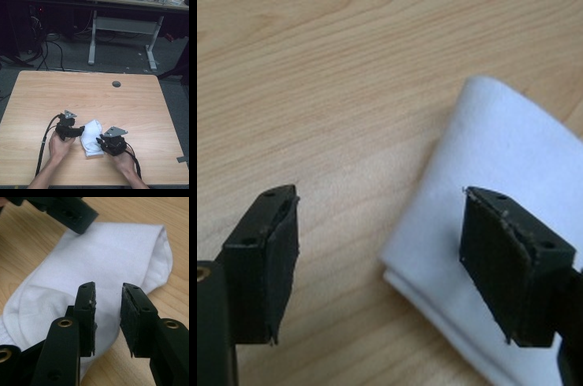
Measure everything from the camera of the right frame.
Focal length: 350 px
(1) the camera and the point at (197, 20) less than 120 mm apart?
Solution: no
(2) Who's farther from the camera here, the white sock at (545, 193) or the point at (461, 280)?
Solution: the white sock at (545, 193)
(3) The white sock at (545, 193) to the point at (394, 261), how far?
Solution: 60 mm
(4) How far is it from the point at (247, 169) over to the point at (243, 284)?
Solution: 73 mm
